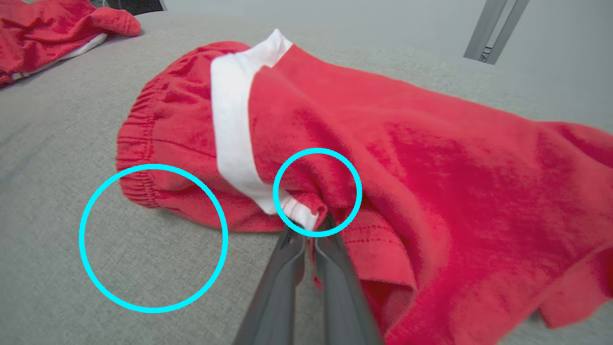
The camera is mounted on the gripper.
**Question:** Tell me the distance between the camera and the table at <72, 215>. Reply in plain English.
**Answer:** The camera's distance to the table at <72, 215> comes out to 162 mm.

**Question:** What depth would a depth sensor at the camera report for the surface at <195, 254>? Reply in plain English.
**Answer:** The depth of the surface at <195, 254> is 133 mm.

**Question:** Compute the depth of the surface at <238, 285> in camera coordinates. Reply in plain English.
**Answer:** The estimated depth of the surface at <238, 285> from the camera is 120 mm.

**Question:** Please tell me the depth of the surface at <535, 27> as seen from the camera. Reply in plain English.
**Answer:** Along the camera's viewing axis, the surface at <535, 27> is 406 mm out.

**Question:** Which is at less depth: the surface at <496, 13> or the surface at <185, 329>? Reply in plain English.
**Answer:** Between the surface at <185, 329> and the surface at <496, 13>, the nearer to the camera turns out to be the surface at <185, 329>.

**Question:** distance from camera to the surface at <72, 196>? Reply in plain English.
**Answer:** In this image, the depth of the surface at <72, 196> is roughly 172 mm.

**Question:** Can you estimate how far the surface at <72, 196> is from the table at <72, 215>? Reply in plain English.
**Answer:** Measured point to point, the table at <72, 215> and the surface at <72, 196> are 19 mm apart.

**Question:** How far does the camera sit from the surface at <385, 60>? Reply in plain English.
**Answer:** In this image, the depth of the surface at <385, 60> is roughly 251 mm.

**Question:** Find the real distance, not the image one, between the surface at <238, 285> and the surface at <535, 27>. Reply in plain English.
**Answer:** As the crow flies, the surface at <238, 285> to the surface at <535, 27> is 641 mm.

